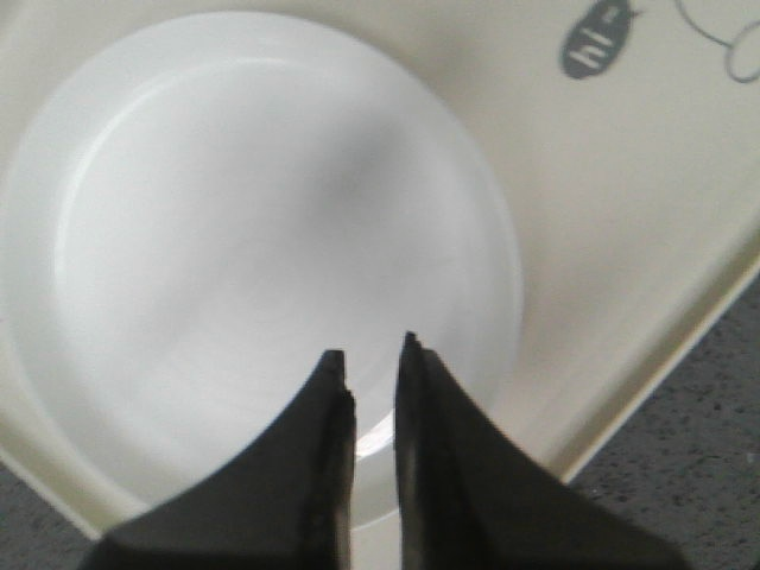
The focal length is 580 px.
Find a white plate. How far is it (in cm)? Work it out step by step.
Location: (244, 196)
Edges: (120, 487), (388, 59)
Size in the image = √((388 - 120)² + (487 - 59)²) = 505 px
Real size ≈ 18.1 cm
Distance from the camera = focal length × real size / size in the image = 580 × 18.1 / 505 = 20.8 cm
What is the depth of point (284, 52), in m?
0.190
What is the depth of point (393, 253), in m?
0.205
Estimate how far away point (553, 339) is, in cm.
20.5
